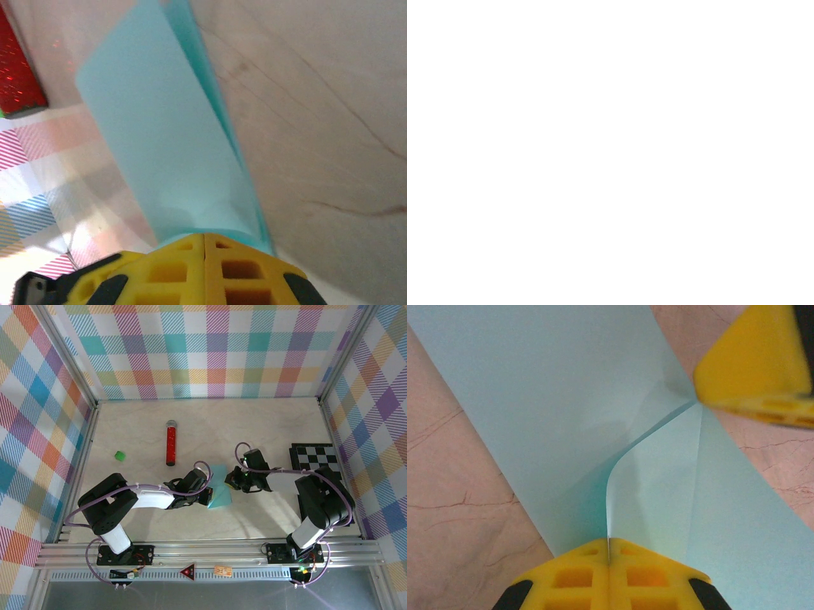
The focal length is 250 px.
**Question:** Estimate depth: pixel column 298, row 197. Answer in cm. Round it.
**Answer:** 8

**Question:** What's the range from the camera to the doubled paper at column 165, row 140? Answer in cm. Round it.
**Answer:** 12

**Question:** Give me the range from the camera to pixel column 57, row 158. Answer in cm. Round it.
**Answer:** 31

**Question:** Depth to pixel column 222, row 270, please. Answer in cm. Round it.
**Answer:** 7

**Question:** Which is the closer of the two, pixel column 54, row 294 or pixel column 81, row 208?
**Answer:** pixel column 54, row 294

